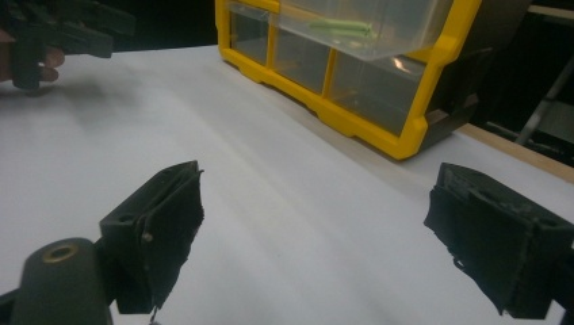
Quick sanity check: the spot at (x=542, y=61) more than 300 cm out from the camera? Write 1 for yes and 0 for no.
0
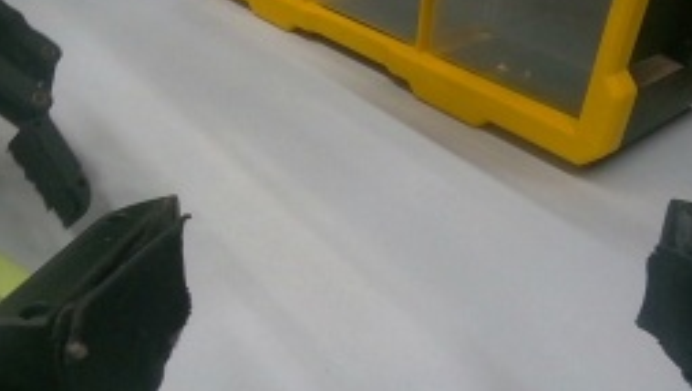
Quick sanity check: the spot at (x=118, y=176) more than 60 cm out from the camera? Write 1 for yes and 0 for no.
0
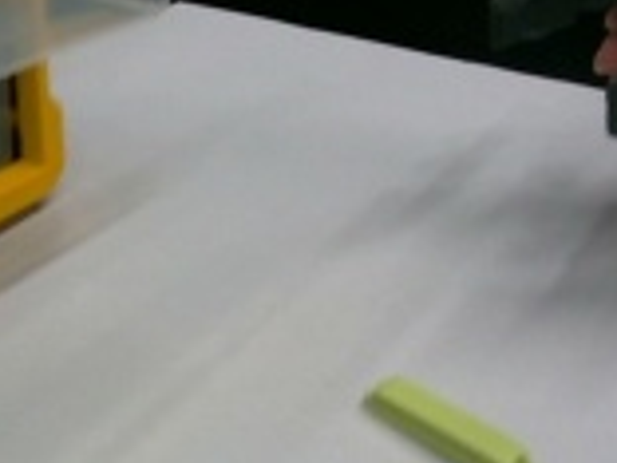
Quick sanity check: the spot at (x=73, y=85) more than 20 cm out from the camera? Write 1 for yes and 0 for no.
1
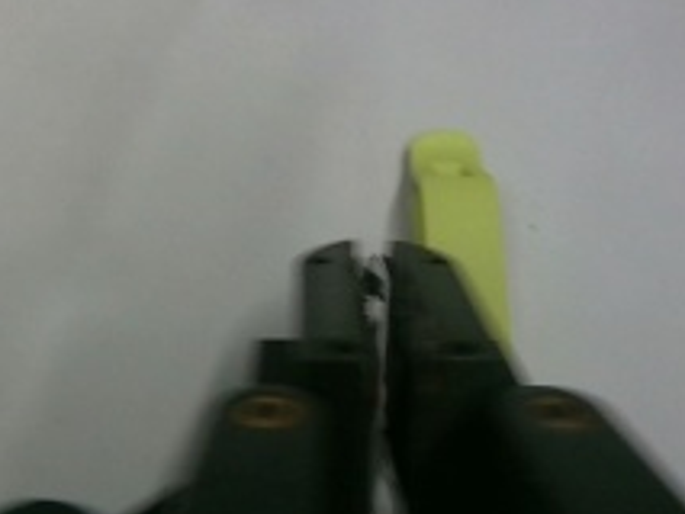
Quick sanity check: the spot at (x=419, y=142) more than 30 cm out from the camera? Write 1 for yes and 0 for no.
0
